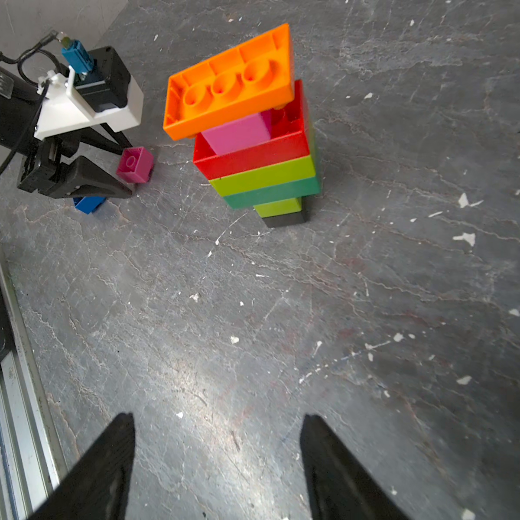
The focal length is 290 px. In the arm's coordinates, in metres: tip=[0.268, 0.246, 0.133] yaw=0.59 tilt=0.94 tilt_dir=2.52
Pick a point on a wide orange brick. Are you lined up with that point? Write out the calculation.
Wide orange brick: pixel (231, 81)
Spot straight below the gripper: (301, 408)
Offset right in the picture: about 0.007 m, ignoring height (the point only appears left of the landing spot because of the viewpoint)
Offset up in the picture: about 0.134 m
Picture right, in the arm's axes = (cos(yaw), sin(yaw)) = (cos(0.59), sin(0.59)) = (0.831, 0.556)
Picture up, in the arm's axes = (-sin(yaw), cos(yaw)) = (-0.556, 0.831)
Move = offset right * picture right + offset up * picture up = 0.007 * (0.831, 0.556) + 0.134 * (-0.556, 0.831) = (-0.069, 0.115) m
New position = tip + move = (0.268, 0.246) + (-0.069, 0.115) = (0.199, 0.361) m
Distance to move = sqrt((-0.069)^2 + 0.115^2) = 0.134 m
Lined up (within 0.02 m)? 0.134 >= 0.02, so no
